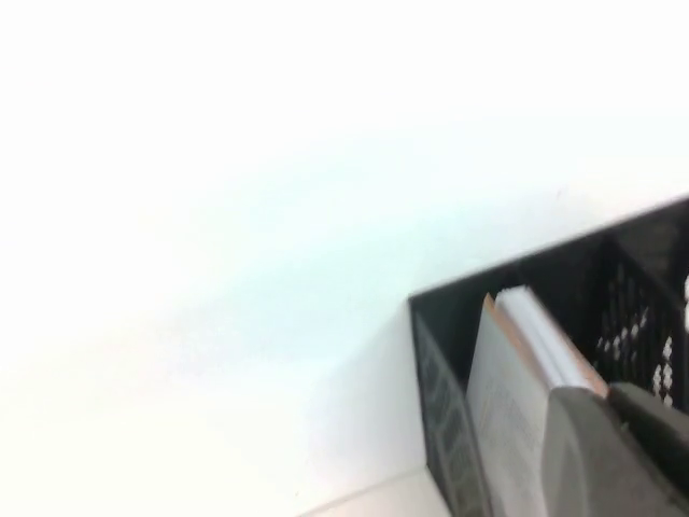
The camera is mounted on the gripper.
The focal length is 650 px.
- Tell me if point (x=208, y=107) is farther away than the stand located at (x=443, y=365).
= No.
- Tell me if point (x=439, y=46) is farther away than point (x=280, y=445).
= No.
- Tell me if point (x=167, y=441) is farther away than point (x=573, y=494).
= Yes.
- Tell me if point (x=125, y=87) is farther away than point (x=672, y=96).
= No.
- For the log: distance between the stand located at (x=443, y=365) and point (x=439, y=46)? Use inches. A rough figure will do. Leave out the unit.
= 8
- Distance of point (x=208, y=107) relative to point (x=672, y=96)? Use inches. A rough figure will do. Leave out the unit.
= 13
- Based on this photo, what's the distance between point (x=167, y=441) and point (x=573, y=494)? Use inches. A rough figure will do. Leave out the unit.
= 18
